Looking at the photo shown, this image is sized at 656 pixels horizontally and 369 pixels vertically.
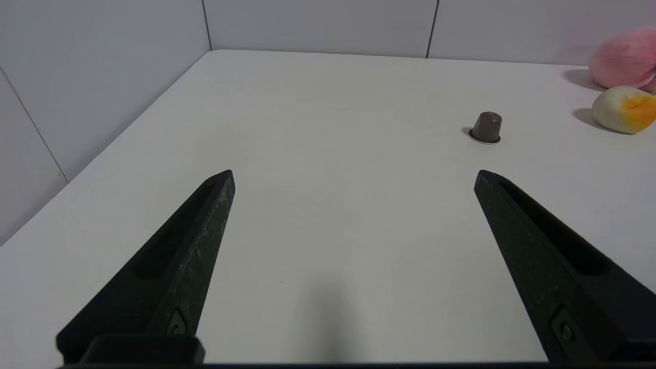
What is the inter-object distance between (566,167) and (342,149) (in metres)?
0.241

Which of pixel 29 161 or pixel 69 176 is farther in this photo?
pixel 69 176

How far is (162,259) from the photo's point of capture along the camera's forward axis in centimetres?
8.2

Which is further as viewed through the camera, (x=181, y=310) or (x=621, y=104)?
(x=621, y=104)

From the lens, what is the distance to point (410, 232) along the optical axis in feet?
0.919

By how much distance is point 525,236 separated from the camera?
96 mm

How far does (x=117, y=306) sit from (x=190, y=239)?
0.94 inches

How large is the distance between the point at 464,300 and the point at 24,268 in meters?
0.328

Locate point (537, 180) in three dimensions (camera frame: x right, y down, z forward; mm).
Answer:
(215, -7, 335)

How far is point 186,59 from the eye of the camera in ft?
1.784

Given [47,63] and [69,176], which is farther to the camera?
[69,176]

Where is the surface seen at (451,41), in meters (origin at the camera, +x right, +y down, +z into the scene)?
(0.220, -0.259, 0.584)

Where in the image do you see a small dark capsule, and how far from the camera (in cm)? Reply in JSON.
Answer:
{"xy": [486, 128], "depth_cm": 37.6}

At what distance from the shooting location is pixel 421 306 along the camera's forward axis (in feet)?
0.759

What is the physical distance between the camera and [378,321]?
223 mm

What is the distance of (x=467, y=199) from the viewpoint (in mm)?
312

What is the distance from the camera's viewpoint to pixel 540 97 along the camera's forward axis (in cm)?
48.2

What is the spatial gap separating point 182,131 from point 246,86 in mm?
138
